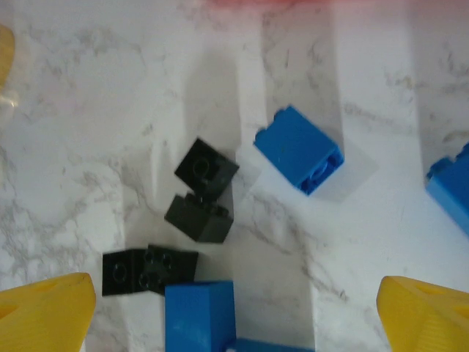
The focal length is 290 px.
Operator: An arm moving in from the image's right side grabs the first object it reaches horizontally. Which is it, the blue lego @ [295, 146] or the blue brick @ [199, 314]?
Robot: the blue lego
Operator: If someone meant to list the blue lego @ [295, 146] and the blue brick @ [199, 314] from left to right but mistakenly went right to left, which would they name first, the blue lego @ [295, 146] or the blue brick @ [199, 314]?
Robot: the blue lego
